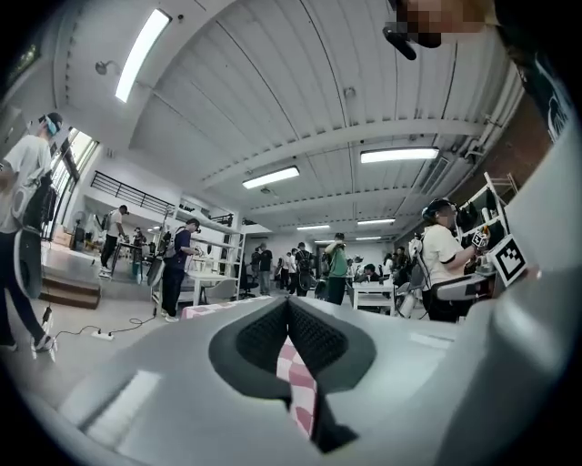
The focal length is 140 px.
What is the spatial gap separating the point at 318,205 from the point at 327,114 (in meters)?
2.778

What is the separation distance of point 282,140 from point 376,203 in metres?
3.355

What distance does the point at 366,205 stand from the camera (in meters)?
3.880

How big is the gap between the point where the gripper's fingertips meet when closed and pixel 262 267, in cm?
417.5

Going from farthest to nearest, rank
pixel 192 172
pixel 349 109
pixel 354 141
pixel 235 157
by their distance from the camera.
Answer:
1. pixel 192 172
2. pixel 235 157
3. pixel 354 141
4. pixel 349 109

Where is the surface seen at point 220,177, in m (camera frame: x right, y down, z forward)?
(-1.459, -1.185, 2.738)

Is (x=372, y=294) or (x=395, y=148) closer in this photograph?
(x=395, y=148)

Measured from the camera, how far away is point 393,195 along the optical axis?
9.681ft

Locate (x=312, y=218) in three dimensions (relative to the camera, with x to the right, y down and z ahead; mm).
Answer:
(1004, -466, 5310)

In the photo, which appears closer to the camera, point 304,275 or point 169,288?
point 169,288

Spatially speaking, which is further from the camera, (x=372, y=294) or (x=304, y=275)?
(x=304, y=275)

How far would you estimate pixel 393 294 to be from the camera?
1.432m

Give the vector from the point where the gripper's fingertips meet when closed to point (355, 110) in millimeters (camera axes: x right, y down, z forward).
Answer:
(891, -1636, 1236)

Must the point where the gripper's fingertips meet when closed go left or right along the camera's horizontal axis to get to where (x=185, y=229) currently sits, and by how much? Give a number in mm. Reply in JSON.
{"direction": "left", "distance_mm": 1586}

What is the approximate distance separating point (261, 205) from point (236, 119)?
296.6cm

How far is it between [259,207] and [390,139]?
13.078 feet

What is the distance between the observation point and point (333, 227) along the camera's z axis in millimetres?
5348

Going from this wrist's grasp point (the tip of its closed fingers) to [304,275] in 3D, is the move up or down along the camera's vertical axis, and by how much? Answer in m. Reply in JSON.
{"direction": "down", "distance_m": 1.079}

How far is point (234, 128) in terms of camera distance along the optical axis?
1.749 meters

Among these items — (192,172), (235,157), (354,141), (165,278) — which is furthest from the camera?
(192,172)

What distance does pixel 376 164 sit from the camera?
223.1 centimetres

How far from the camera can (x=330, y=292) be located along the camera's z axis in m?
2.241

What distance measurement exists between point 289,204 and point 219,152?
2.447 metres

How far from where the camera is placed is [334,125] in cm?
162.3

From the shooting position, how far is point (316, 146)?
183.5cm

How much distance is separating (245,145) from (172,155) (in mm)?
1681

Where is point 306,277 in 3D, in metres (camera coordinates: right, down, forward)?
(0.485, 1.179, 3.345)
